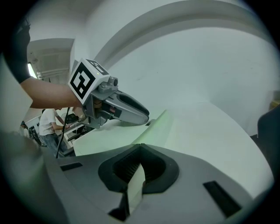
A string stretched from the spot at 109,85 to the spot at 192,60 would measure 532 mm.
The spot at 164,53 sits 378 mm from the camera.
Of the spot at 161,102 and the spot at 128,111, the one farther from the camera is the spot at 161,102.
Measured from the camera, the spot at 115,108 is 165 mm away.
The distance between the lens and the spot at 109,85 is 176 mm.
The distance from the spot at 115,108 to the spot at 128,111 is 36 mm.
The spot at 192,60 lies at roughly 304 mm from the camera.
